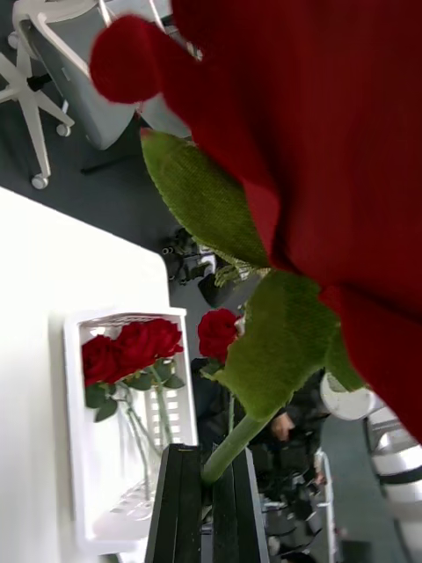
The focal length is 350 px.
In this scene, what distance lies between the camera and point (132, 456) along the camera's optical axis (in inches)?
27.03

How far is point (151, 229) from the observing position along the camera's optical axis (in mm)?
2586

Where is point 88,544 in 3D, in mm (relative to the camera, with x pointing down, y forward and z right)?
(384, 498, -176)

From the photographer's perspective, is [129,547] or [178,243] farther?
[178,243]

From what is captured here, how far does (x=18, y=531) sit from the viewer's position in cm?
44.4

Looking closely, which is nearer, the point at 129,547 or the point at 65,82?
the point at 129,547

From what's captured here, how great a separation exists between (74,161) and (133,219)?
0.59 metres

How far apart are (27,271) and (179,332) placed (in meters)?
0.28

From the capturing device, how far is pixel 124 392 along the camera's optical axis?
66.6 cm

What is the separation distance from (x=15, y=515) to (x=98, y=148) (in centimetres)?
119.3

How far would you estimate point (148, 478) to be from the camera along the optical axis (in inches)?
27.28

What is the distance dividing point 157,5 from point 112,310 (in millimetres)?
2013

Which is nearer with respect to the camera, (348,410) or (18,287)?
(348,410)

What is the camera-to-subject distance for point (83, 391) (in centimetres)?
54.3

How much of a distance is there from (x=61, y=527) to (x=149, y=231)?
7.205 feet

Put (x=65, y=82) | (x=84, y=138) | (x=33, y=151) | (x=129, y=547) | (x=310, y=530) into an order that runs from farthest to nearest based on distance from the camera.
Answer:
1. (x=84, y=138)
2. (x=33, y=151)
3. (x=65, y=82)
4. (x=310, y=530)
5. (x=129, y=547)

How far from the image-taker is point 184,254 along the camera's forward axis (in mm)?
2898

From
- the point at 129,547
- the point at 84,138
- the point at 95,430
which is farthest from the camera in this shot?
the point at 84,138

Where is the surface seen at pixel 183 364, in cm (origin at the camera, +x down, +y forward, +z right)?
(18.3, 75.9, -5.6)

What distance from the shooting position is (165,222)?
9.379 feet

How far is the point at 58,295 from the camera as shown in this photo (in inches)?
22.93

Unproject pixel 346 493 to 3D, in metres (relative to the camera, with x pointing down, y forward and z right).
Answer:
(2.770, 4.445, 1.796)

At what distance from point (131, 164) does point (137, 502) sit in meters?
2.25
